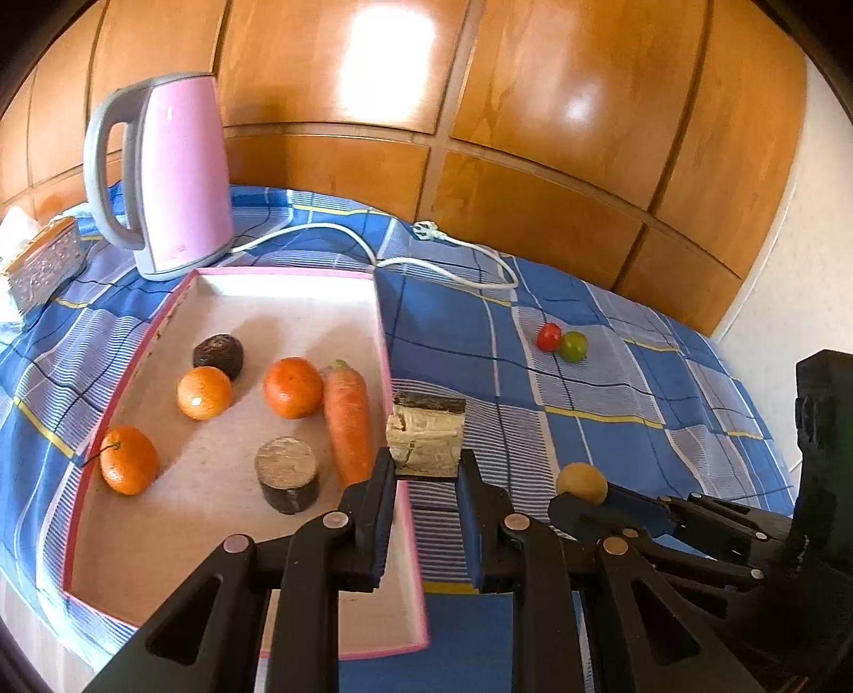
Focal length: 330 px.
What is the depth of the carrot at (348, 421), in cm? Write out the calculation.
Real span ≈ 2.7 cm
Opposite edges: (327, 426), (371, 417)
Span in pixels = √((371 - 327)² + (426 - 417)²) = 45 px
Depth = focal length · real span / span in pixels = 330 · 2.7 / 45 = 19.8 cm
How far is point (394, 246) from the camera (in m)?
0.411
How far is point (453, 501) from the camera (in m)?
0.188
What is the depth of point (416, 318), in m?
0.319
